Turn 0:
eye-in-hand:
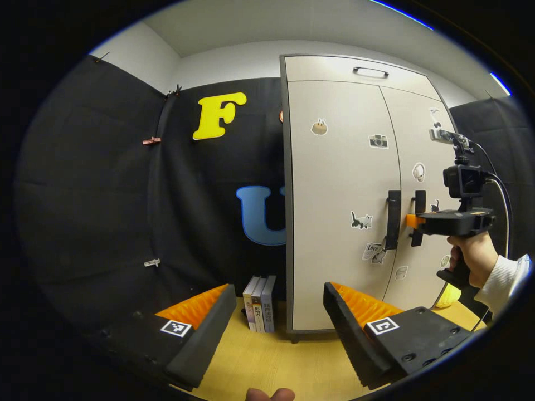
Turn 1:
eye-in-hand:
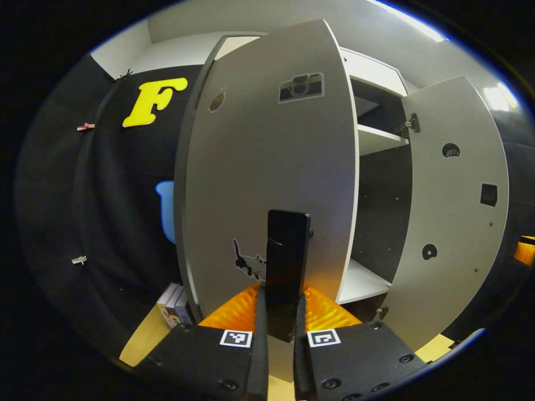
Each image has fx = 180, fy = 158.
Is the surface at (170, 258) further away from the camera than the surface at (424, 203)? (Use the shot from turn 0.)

Yes.

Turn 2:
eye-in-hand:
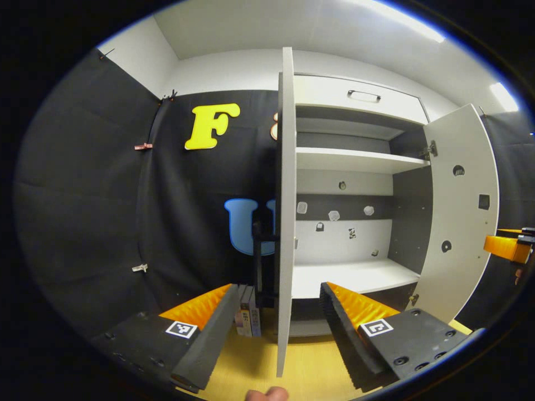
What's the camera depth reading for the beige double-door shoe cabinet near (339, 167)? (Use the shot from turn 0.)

36.0 cm.

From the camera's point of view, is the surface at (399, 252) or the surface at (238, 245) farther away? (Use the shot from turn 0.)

The surface at (238, 245).

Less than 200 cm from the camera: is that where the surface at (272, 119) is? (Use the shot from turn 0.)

Yes.

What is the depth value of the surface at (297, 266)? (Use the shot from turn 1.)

10.5 cm.

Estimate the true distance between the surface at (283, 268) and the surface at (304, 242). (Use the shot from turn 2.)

54.6 cm.

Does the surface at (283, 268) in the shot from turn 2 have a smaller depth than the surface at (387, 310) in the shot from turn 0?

No.

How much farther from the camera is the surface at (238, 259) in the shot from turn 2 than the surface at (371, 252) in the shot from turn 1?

29.1 cm.

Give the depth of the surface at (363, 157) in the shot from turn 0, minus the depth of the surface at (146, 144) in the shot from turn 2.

-33.6 cm.

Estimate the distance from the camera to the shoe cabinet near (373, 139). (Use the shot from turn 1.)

35.6 cm.

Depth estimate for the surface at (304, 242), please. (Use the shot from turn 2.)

70.0 cm.

